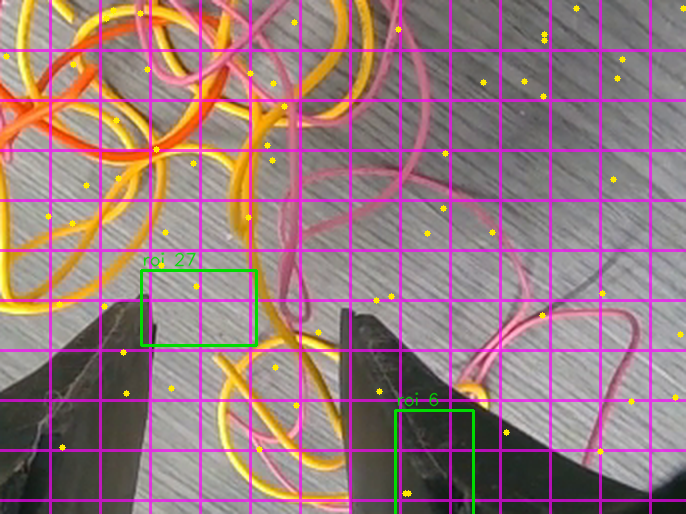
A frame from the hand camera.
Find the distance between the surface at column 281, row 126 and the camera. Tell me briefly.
Somewhere near 6.9 inches.
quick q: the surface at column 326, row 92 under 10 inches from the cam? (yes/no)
yes
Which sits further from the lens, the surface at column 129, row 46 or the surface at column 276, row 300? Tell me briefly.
the surface at column 276, row 300
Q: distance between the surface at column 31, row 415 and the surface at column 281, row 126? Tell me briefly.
3.8 inches or so.
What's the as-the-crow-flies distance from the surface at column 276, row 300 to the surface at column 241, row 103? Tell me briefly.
roughly 1.9 inches
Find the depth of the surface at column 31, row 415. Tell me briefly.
It's about 3.6 inches away.
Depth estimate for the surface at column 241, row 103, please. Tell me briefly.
6.9 inches, roughly.
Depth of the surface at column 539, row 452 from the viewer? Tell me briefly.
The depth is 3.5 inches.
